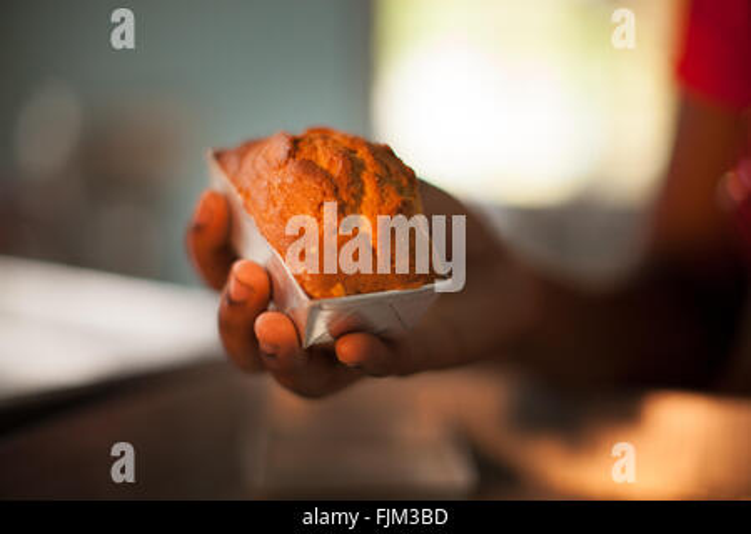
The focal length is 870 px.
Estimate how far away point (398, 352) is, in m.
0.31
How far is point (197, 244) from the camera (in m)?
0.33
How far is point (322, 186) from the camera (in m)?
0.29
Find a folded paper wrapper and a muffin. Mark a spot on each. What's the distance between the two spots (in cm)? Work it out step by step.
Folded paper wrapper: at (319, 311), depth ≈ 27.5 cm
Muffin: at (317, 182), depth ≈ 29.3 cm
Gap across the image ≈ 4.2 cm
Depth gap = 29.3 − 27.5 = 1.8 cm
Total distance = √(gap across the image² + depth gap²) = √(4.2² + 1.8²) = 4.6 cm
